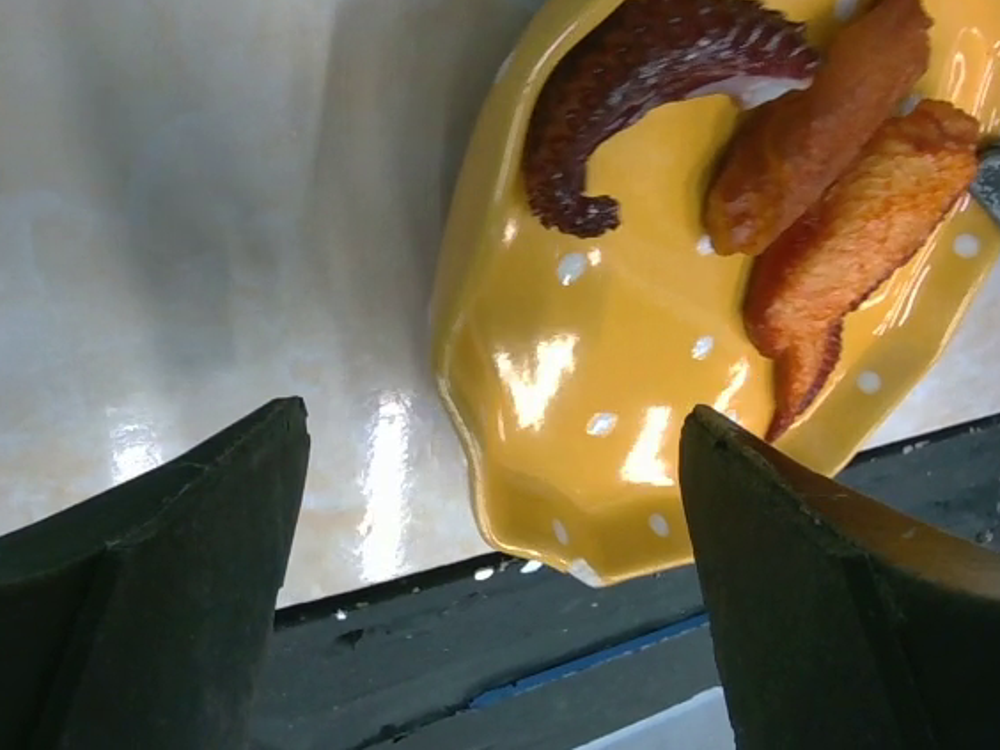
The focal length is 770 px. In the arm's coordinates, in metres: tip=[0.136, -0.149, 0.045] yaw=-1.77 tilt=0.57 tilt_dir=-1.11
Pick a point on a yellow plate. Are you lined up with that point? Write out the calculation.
Yellow plate: pixel (591, 341)
Spot straight below the gripper: (452, 383)
Error right in the image ≈ 0.041 m
Error up in the image ≈ -0.005 m, ignoring height (the point only appears above the landing spot because of the viewpoint)
Image right, in the arm's axes = (cos(yaw), sin(yaw)) = (cos(-1.77), sin(-1.77)) = (-0.198, -0.980)
Image up, in the arm's axes = (-sin(yaw), cos(yaw)) = (0.980, -0.198)
Move = error right · image right + error up · image up = 0.041 · (-0.198, -0.980) + (-0.005) · (0.980, -0.198) = (-0.013, -0.039) m
Goal = tip + move = (0.136, -0.149) + (-0.013, -0.039) = (0.123, -0.188) m
Distance to move = √((-0.013)² + (-0.039)²) = 0.041 m
Lined up (within 0.02 m)? 0.041 ≥ 0.02, so no
